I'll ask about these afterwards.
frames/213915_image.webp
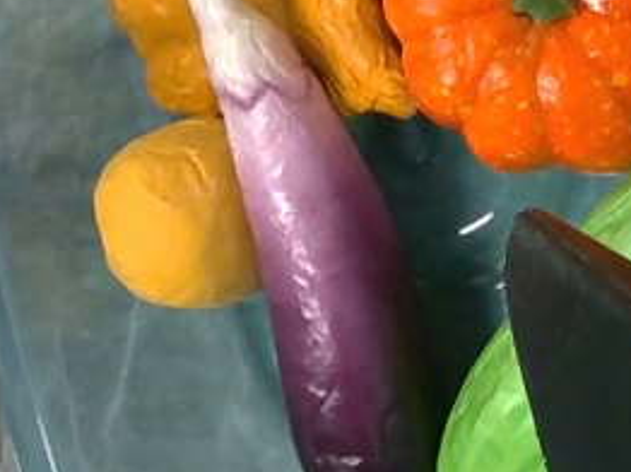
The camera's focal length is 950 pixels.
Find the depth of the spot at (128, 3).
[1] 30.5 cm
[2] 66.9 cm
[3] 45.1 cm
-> 1
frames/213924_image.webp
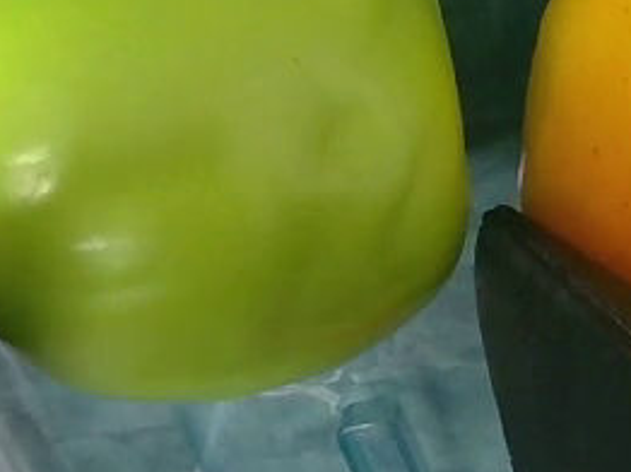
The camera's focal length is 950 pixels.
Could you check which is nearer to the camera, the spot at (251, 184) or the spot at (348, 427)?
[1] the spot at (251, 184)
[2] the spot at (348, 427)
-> 1
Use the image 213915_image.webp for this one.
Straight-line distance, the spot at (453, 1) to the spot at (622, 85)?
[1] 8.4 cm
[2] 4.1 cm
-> 2
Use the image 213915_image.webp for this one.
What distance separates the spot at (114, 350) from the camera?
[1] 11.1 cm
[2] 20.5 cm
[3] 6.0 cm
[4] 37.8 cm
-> 4
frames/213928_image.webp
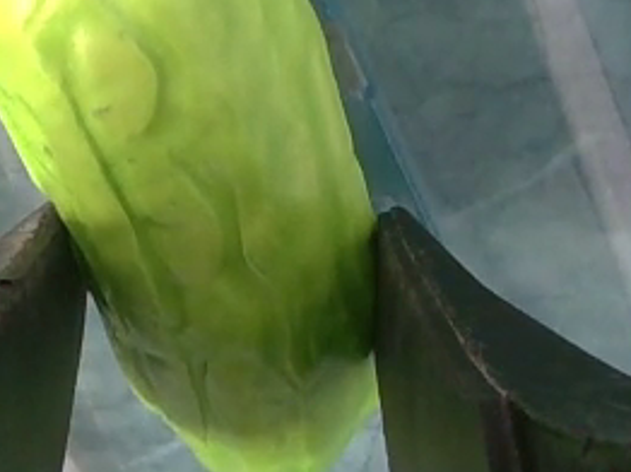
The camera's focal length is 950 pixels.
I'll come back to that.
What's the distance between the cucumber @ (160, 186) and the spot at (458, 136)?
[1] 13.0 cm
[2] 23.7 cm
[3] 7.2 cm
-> 3
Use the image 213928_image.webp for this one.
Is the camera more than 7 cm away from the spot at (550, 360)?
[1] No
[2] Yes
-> 2
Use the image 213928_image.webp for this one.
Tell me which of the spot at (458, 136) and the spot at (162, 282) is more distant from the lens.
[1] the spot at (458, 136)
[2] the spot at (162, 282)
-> 1
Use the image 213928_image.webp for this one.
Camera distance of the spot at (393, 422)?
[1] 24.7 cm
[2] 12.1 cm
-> 2
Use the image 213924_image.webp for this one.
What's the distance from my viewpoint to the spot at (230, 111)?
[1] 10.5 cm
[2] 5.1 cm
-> 1
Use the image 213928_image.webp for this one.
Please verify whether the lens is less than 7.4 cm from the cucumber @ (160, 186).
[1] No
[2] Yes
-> 1
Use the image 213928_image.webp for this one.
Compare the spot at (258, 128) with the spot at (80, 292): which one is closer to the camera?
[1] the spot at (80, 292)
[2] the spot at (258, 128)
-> 2
